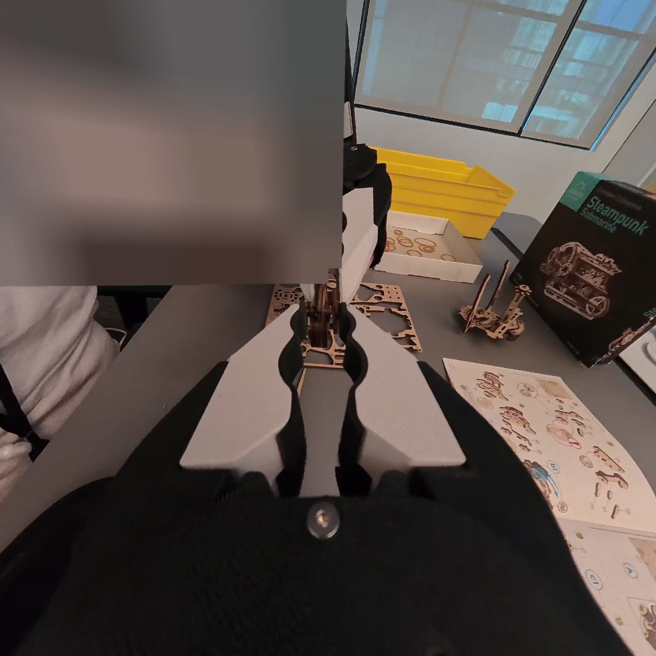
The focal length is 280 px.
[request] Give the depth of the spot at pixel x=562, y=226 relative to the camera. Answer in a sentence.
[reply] Seen from the camera, the spot at pixel x=562, y=226 lies at a depth of 15.1 in.
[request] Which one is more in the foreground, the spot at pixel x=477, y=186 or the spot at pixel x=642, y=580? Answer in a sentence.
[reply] Depth-wise, of the spot at pixel x=477, y=186 and the spot at pixel x=642, y=580, the nearer is the spot at pixel x=642, y=580.
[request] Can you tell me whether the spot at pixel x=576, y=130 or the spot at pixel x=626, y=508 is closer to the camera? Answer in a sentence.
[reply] Comparing how far the spot at pixel x=576, y=130 and the spot at pixel x=626, y=508 are from the camera, the nearer is the spot at pixel x=626, y=508.
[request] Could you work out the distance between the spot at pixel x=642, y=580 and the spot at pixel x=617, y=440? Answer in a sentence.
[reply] The 3D distance between the spot at pixel x=642, y=580 and the spot at pixel x=617, y=440 comes to 4.8 in.
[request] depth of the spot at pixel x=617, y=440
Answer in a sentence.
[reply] The z-distance from the camera to the spot at pixel x=617, y=440 is 10.6 in.
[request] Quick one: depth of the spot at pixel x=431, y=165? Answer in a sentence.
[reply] The camera is separated from the spot at pixel x=431, y=165 by 26.3 in.
